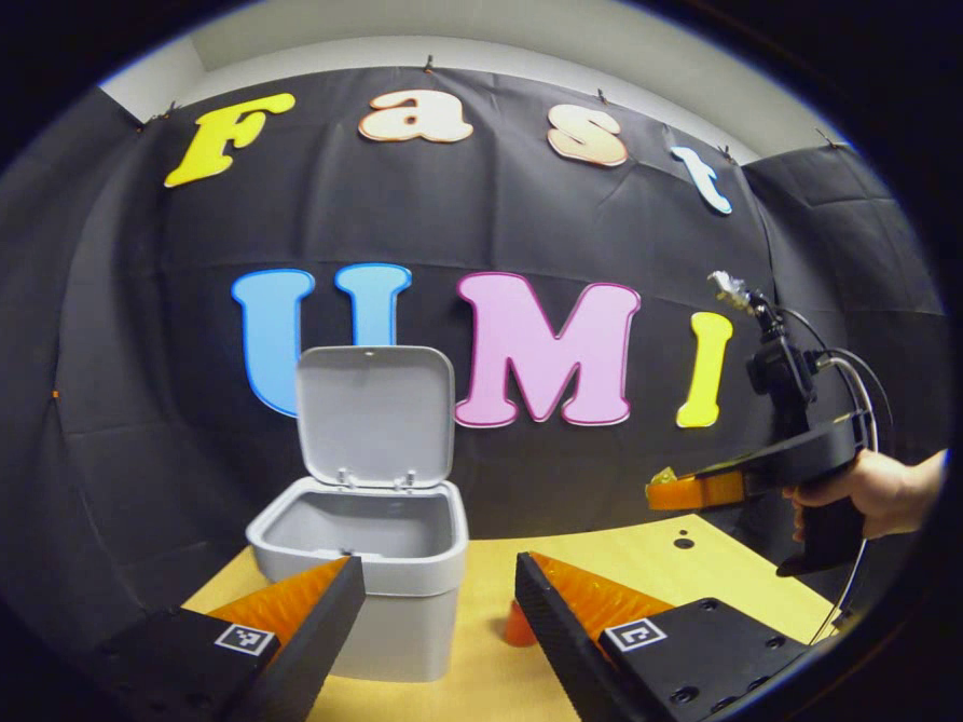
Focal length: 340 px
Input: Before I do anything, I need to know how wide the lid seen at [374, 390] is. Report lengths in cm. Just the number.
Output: 20.3
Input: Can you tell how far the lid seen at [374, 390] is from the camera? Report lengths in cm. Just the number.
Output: 42.2
